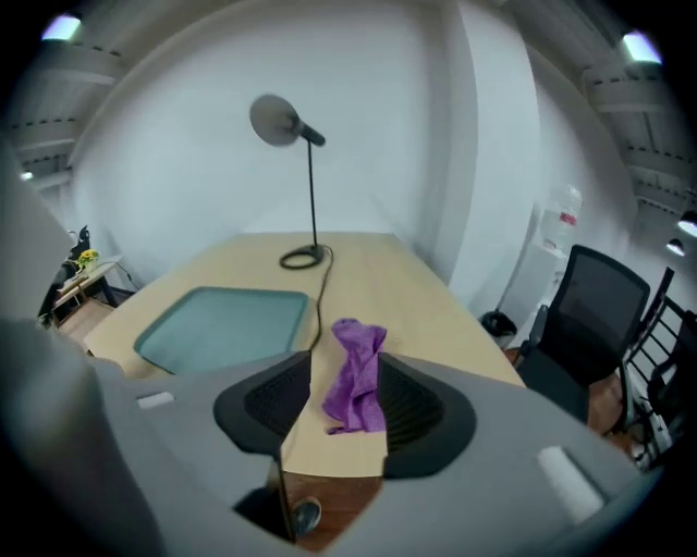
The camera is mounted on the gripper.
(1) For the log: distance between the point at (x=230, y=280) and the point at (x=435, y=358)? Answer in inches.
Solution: Approx. 20.0in.
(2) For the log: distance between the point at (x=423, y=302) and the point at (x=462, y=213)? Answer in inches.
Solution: Approx. 22.4in.
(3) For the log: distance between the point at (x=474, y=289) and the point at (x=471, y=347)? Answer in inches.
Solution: Approx. 28.0in.
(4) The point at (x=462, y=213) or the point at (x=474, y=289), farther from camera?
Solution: The point at (x=474, y=289).
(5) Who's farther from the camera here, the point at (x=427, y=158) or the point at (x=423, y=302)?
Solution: The point at (x=427, y=158).
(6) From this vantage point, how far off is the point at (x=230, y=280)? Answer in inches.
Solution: Approx. 15.8in.
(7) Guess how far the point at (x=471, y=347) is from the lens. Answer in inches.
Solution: Approx. 8.7in.
